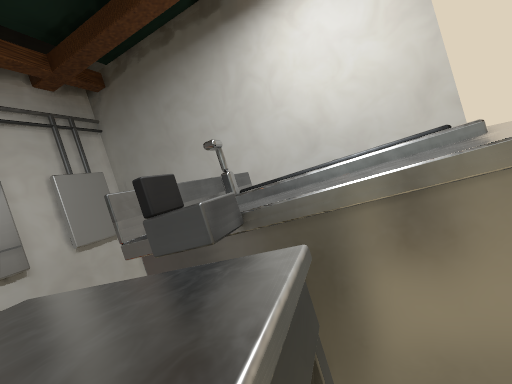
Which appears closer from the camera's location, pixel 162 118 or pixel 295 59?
pixel 295 59

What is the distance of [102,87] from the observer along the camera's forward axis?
3.623 metres

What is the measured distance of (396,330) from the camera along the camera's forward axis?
2.702ft

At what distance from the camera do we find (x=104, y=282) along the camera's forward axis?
3297 mm

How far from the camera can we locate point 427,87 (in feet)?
7.615

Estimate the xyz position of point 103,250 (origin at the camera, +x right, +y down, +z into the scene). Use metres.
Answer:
(-2.132, 0.818, 3.403)

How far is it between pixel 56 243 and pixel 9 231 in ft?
1.643

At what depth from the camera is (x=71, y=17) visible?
269.4 cm

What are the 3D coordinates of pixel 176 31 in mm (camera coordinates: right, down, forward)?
(-1029, -2078, 3153)

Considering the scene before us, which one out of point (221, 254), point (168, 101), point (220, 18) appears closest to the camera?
point (221, 254)

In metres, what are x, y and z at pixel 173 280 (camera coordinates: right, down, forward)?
(-0.161, 0.172, 0.474)

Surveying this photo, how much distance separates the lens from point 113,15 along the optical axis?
2551mm

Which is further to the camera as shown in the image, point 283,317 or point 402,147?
point 402,147

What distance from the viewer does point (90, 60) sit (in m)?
2.992

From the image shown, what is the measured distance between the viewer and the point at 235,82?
116.99 inches

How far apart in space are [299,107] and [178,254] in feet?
7.308

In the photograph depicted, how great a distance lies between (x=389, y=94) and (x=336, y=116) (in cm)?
52.9

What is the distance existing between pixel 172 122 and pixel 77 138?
1.383m

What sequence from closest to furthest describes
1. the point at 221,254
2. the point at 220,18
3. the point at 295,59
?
the point at 221,254
the point at 295,59
the point at 220,18

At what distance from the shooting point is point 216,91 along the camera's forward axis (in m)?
3.074

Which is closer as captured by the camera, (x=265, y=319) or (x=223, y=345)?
(x=223, y=345)

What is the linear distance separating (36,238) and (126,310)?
130.19 inches

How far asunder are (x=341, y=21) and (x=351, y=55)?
14.12 inches
